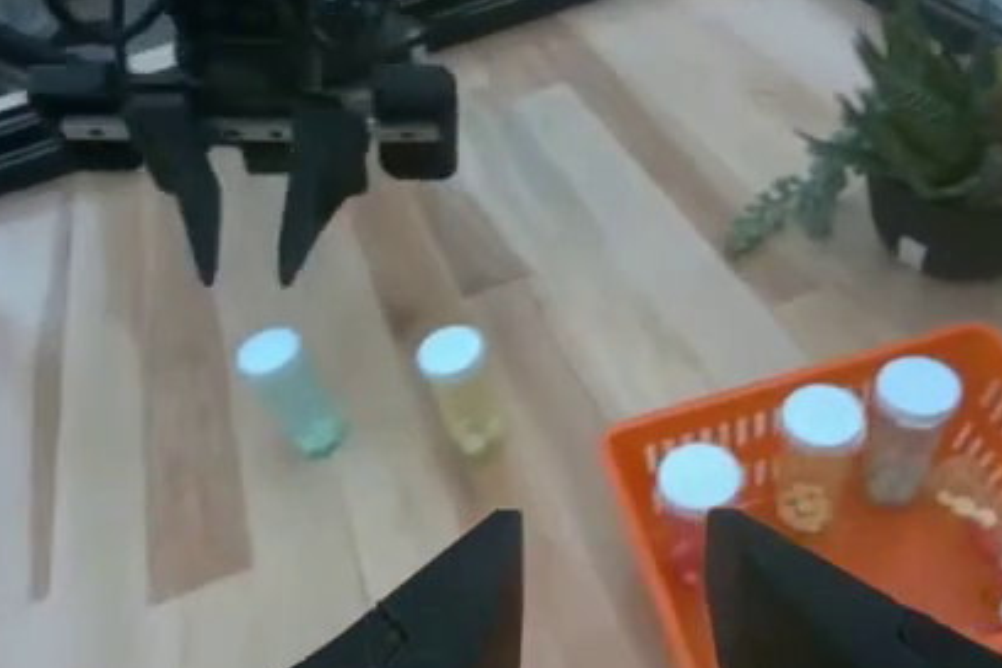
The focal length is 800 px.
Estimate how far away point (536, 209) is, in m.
0.470
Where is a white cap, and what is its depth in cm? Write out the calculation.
Location: (917, 389)
Edges: (875, 391), (961, 391)
Apparent size = 961 - 875 = 86 px
Real size ≈ 2.7 cm
Depth = focal length × real size / apparent size = 800 × 2.7 / 86 = 25.1 cm
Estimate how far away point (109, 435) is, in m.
0.401
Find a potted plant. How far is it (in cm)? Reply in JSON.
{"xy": [971, 138], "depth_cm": 31.9}
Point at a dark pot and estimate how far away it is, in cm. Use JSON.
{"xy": [961, 241], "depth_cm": 35.0}
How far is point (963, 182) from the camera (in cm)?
32.2
